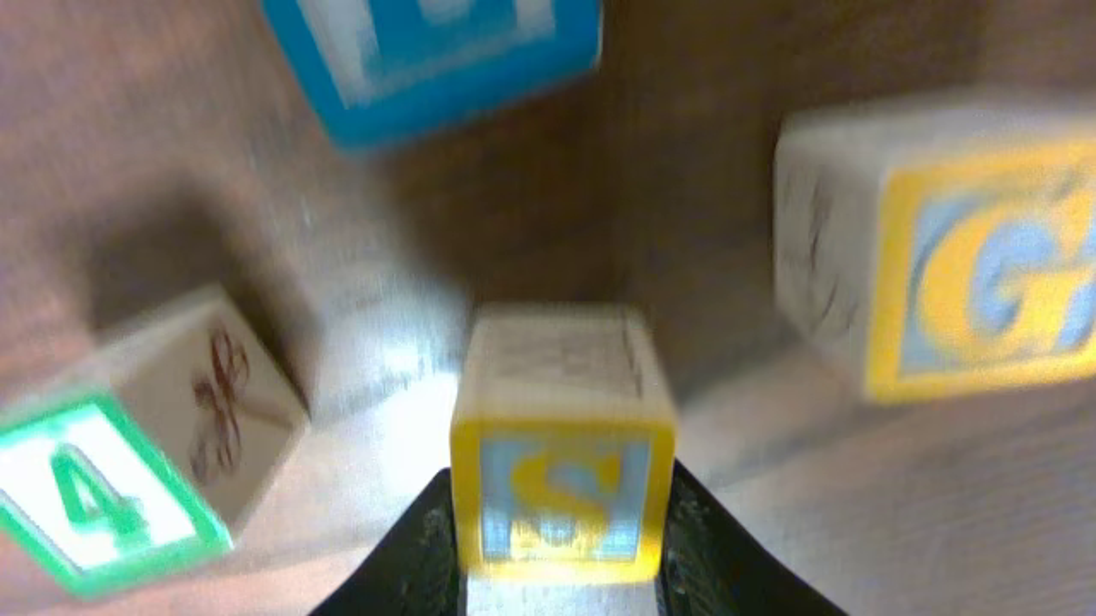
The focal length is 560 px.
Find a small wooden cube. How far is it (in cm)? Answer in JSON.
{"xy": [560, 435], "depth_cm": 7.4}
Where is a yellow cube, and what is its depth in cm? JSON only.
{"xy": [937, 190], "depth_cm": 5.9}
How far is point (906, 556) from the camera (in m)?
0.123
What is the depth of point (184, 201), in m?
0.091
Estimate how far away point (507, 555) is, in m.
0.080
